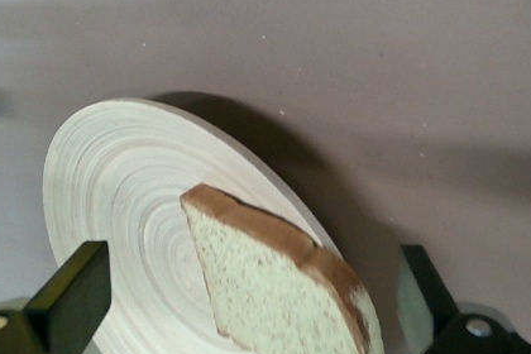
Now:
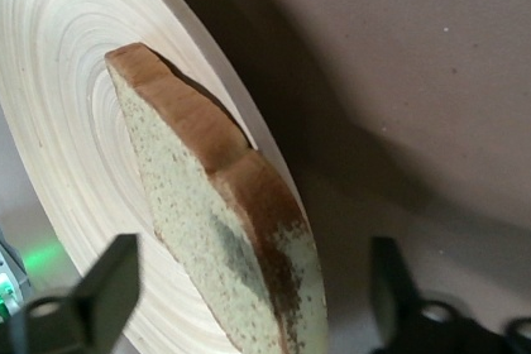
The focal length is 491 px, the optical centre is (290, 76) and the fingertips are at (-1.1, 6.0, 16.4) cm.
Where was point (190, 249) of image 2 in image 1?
[266, 331]
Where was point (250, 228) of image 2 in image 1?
[336, 294]
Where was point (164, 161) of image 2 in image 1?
[246, 267]
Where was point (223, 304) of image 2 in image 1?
out of view
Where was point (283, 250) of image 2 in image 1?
[356, 305]
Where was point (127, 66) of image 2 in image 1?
[204, 203]
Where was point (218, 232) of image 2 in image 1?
[304, 307]
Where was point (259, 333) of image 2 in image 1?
out of view
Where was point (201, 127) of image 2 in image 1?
[282, 236]
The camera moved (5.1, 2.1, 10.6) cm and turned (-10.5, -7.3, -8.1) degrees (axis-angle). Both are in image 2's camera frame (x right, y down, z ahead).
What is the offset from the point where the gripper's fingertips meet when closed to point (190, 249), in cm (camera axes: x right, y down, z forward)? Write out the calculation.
Same point in image 1: (266, 331)
Lens distortion: small
With the camera's turn undone = (266, 331) rotated by (10.5, 7.3, 8.1) degrees = (301, 224)
Shift in x = 301 − 190 = 111 px
Pixels from centre = 301 − 290 = 11 px
Depth = (focal length × move right − pixels from centre × move ahead) / shift = (491 × 5.1 − 11 × 10.6) / 111 = (2504.1 − 116.6) / 111 = 2387.5 / 111 = 21.5 cm
Right of the camera = (x − centre x) × depth / focal length = (190 − 290) × 21.5 / 491 = -4.4 cm
Down from the camera = (y − centre y) × depth / focal length = (249 − 76) × 21.5 / 491 = 7.6 cm
Offset = (right, down, depth) − fingertips = (-4.4, 7.6, 21.5) − (-1.1, 6.0, 16.4) = (-3.3, 1.6, 5.1) cm
Between the fingers? no
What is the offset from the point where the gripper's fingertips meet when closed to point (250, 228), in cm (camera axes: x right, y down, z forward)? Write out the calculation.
Same point in image 1: (336, 294)
Lens distortion: small
With the camera's turn undone = (336, 294) rotated by (10.5, 7.3, 8.1) degrees = (371, 204)
Shift in x = 371 − 250 = 121 px
Pixels from centre = 371 − 290 = 81 px
Depth = (focal length × move right − pixels from centre × move ahead) / shift = (491 × 5.1 − 81 × 10.6) / 121 = (2504.1 − 858.6) / 121 = 1645.5 / 121 = 13.6 cm
Right of the camera = (x − centre x) × depth / focal length = (250 − 290) × 13.6 / 491 = -1.1 cm
Down from the camera = (y − centre y) × depth / focal length = (228 − 76) × 13.6 / 491 = 4.2 cm
Offset = (right, down, depth) − fingertips = (-1.1, 4.2, 13.6) − (-1.1, 6.0, 16.4) = (0.0, -1.8, -2.8) cm
Between the fingers? no
